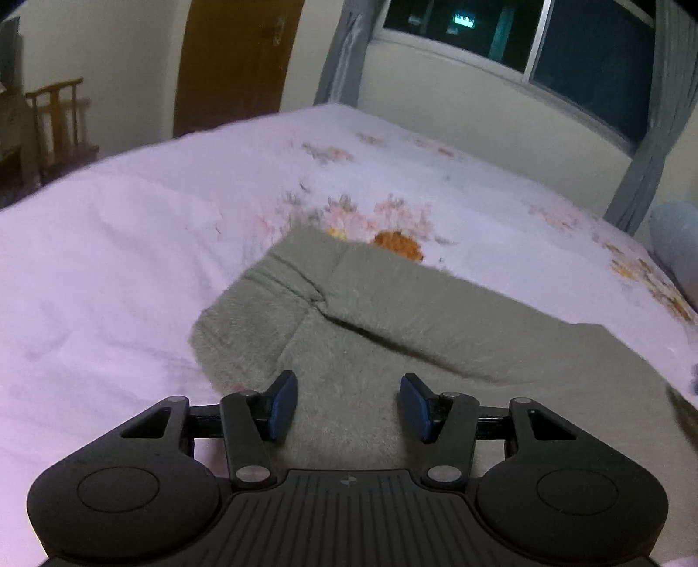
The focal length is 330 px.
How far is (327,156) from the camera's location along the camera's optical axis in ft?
1.730

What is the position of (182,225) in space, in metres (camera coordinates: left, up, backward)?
(0.153, 0.072, -0.267)

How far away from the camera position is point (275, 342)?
0.159m

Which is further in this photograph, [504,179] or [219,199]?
[504,179]

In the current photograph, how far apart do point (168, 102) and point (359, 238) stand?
2.201m

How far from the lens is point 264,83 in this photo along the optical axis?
1480 millimetres

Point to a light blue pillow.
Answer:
[675,248]

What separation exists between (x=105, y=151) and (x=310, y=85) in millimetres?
1278

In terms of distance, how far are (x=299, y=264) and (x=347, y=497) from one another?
16.0 cm

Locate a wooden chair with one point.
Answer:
[56,126]

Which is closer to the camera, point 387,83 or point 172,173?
point 172,173

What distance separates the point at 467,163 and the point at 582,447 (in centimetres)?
93.9

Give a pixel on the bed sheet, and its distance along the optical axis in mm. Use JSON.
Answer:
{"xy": [131, 244], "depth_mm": 229}

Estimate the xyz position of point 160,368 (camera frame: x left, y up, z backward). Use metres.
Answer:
(0.104, -0.036, -0.156)

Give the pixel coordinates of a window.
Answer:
(523,39)

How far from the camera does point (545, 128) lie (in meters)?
1.263

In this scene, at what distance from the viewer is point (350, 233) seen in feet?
1.093

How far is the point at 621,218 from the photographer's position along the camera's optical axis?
50.23 inches

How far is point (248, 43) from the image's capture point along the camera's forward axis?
1.348 meters

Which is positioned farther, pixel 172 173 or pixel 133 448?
pixel 172 173

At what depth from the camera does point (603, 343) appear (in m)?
0.241
